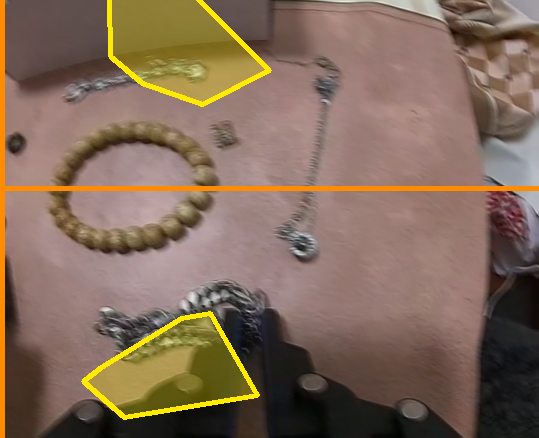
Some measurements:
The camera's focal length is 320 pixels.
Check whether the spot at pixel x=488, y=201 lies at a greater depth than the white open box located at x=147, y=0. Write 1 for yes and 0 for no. 1
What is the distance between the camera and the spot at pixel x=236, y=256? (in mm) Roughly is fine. 135
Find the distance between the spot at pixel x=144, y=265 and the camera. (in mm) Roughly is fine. 132
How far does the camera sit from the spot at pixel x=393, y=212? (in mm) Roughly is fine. 142
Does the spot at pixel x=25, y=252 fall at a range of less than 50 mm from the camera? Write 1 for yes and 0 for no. 0
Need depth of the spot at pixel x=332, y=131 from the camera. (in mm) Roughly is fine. 152
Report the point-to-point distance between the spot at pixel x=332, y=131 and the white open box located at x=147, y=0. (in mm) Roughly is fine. 117
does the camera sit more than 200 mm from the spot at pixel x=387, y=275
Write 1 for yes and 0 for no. 0
